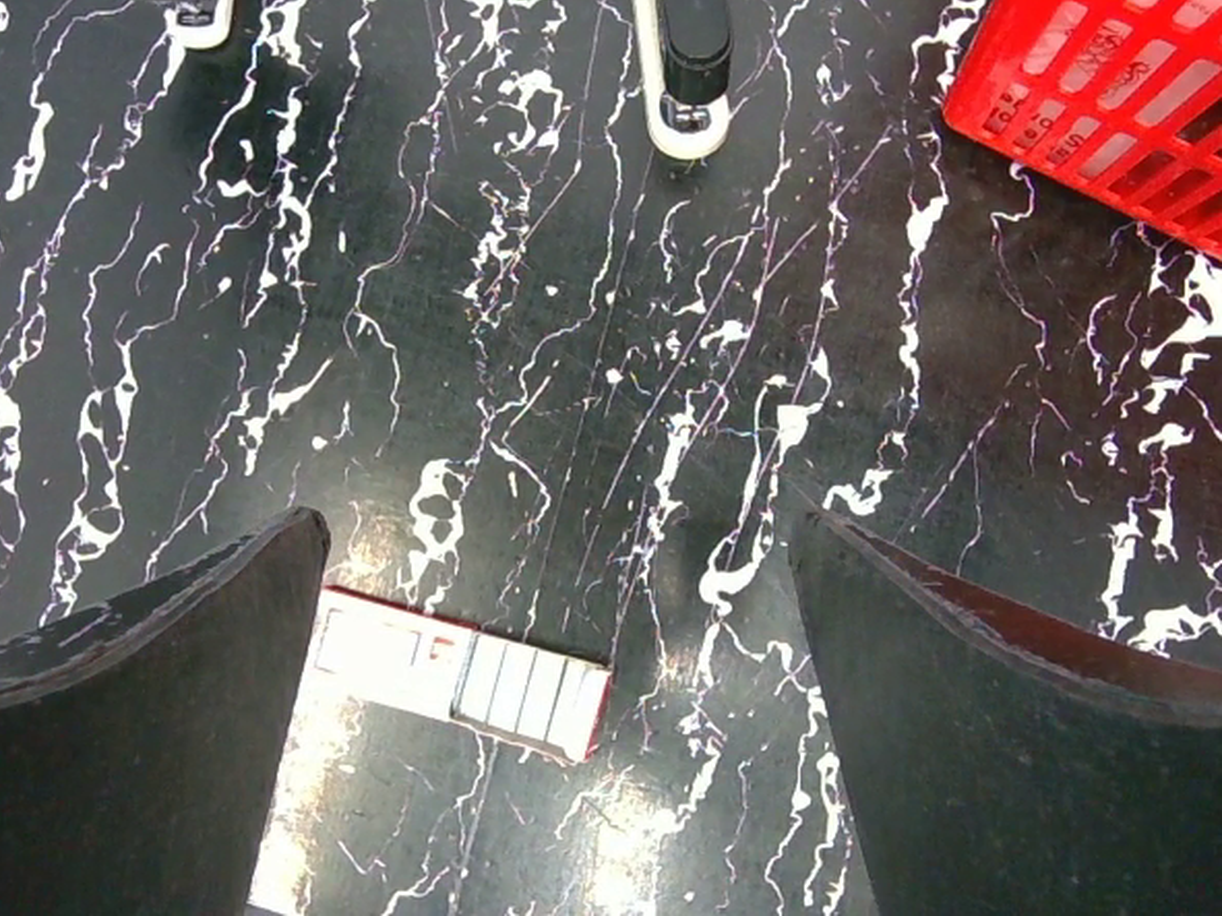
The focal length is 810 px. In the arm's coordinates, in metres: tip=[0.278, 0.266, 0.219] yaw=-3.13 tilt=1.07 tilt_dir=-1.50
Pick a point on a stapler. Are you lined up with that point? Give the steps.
Stapler: pixel (681, 15)
Spot straight below the gripper: (618, 565)
Error right in the picture ~ 0.033 m
Error up in the picture ~ 0.214 m
Picture right, in the arm's axes = (cos(yaw), sin(yaw)) = (cos(-3.13), sin(-3.13)) = (-1.000, -0.012)
Picture up, in the arm's axes = (-sin(yaw), cos(yaw)) = (0.012, -1.000)
Move = error right * picture right + error up * picture up = 0.033 * (-1.000, -0.012) + 0.214 * (0.012, -1.000) = (-0.030, -0.214) m
Goal = tip + move = (0.278, 0.266) + (-0.030, -0.214) = (0.248, 0.052) m
Distance to move = sqrt((-0.030)**2 + (-0.214)**2) = 0.216 m
Lined up (within 0.02 m)? 0.216 >= 0.02, so no
